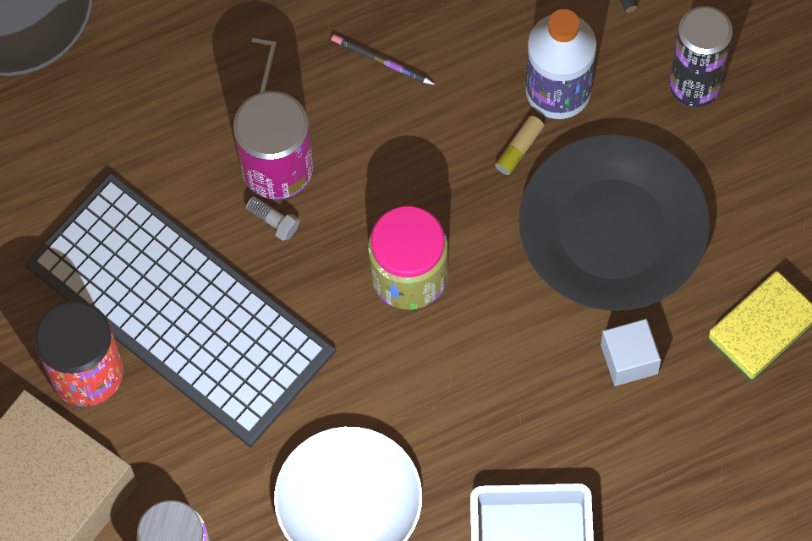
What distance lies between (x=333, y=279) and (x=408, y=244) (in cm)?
12.6

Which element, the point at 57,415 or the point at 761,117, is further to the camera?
the point at 761,117

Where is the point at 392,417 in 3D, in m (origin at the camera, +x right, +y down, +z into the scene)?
(-0.013, 0.145, 2.682)

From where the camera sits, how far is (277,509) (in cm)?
261.6

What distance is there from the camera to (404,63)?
2.821m

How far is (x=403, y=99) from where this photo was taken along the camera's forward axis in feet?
9.207

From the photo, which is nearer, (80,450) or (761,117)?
(80,450)

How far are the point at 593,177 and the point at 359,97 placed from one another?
0.257 m

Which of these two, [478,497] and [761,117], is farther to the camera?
[761,117]

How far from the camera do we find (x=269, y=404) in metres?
2.671

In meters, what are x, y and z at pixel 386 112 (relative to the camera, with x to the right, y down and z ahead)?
(-0.020, -0.163, 2.801)

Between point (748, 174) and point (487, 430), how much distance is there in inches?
15.08

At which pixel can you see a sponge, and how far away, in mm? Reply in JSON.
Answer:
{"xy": [763, 325], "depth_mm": 2684}

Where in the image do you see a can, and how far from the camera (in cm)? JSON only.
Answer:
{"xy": [700, 56], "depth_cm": 268.0}

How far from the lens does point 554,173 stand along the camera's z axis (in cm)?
275.5

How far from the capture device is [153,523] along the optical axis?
2.541 m

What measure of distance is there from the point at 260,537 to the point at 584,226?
45.5cm

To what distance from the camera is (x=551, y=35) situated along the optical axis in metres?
2.672

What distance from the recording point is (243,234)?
9.039ft
